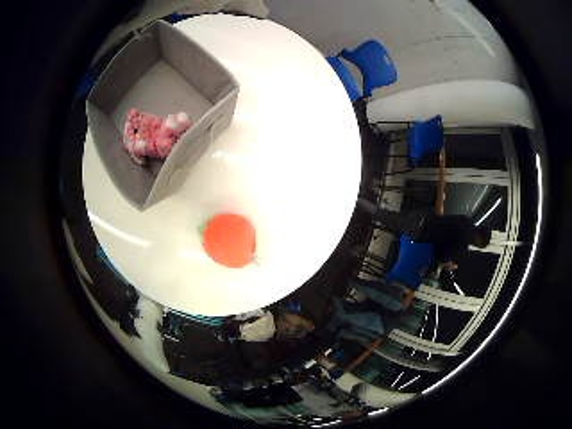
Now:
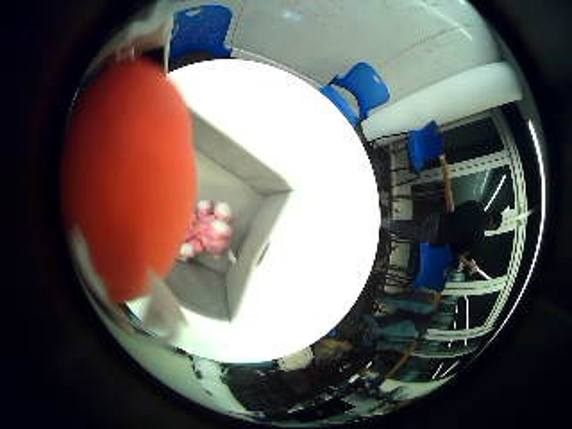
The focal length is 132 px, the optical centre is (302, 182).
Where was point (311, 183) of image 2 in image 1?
[283, 121]
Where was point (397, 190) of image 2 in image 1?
[390, 180]
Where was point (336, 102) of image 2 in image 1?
[341, 73]
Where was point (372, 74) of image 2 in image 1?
[383, 53]
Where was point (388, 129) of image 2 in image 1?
[391, 115]
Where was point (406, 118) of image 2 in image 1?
[411, 109]
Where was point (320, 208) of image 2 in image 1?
[288, 149]
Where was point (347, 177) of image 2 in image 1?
[327, 130]
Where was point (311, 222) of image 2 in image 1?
[275, 160]
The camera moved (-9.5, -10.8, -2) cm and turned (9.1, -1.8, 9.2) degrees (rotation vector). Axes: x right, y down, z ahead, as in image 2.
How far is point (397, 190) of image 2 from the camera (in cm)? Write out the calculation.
In image 1: (390, 180)
Lens distortion: too large to triangulate
Depth by eye: about 234.9 cm
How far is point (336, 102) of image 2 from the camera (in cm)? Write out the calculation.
In image 1: (341, 73)
Lens distortion: too large to triangulate
Depth by eye: about 106.7 cm
